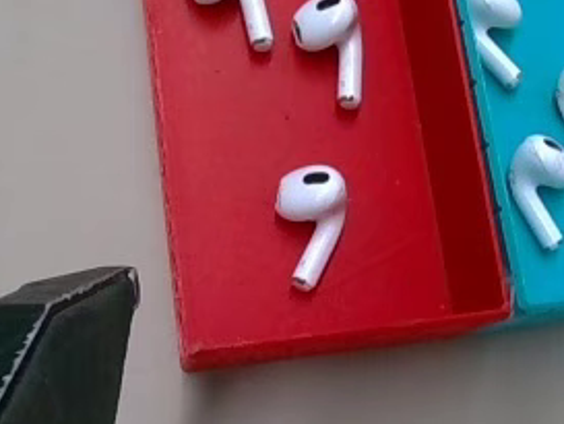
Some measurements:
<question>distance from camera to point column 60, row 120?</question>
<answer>The camera is separated from point column 60, row 120 by 8 in.</answer>
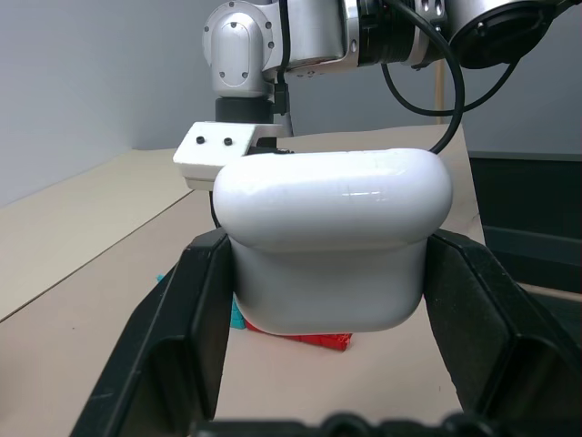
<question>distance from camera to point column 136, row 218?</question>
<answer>The camera is separated from point column 136, row 218 by 19 in.</answer>
